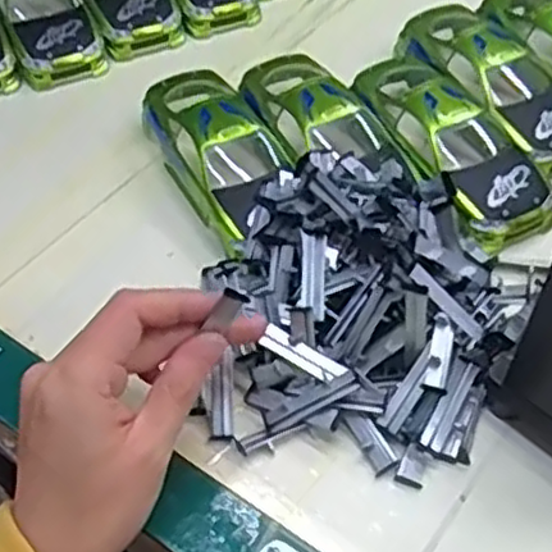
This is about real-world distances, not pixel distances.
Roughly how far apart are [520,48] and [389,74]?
0.07 meters

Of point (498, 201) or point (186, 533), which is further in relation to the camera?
point (498, 201)

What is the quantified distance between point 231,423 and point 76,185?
0.17 metres

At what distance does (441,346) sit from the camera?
33.0 centimetres

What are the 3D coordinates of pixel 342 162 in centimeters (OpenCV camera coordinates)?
(3.1, -5.3, 39.9)

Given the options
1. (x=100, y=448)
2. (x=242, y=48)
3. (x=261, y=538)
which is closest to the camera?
(x=100, y=448)

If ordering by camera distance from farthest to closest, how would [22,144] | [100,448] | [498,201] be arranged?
[22,144], [498,201], [100,448]

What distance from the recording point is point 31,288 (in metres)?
0.39

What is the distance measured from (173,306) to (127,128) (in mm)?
197

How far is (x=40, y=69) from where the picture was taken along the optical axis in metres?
0.48

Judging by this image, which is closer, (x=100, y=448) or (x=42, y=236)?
(x=100, y=448)

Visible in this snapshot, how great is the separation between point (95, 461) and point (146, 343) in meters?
0.05

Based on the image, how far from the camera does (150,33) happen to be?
0.51 metres

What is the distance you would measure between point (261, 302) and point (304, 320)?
2.0cm

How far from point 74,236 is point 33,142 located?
0.08 m

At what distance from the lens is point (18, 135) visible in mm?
474

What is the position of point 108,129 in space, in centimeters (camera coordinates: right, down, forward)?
(-9.3, -8.0, 46.5)

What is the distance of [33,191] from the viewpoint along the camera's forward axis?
1.437 ft

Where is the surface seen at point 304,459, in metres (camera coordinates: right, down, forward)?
(0.011, 0.075, 0.334)

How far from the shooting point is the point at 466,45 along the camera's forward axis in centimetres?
45.8

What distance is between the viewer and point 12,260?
1.325 ft

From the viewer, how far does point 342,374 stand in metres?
0.33

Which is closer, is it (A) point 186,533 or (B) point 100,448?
(B) point 100,448
